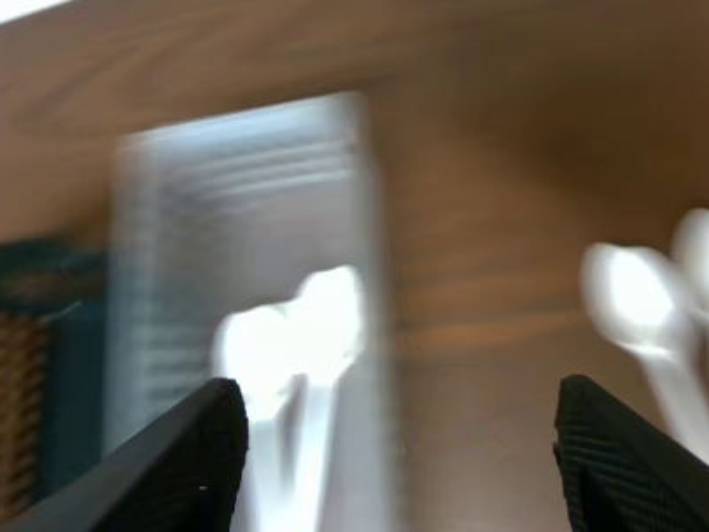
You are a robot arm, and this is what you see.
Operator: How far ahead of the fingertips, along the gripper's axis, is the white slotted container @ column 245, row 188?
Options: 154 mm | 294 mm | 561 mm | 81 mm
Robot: 294 mm
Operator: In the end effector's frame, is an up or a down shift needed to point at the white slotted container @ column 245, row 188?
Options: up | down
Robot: down
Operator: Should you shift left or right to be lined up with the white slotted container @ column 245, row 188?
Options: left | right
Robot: left
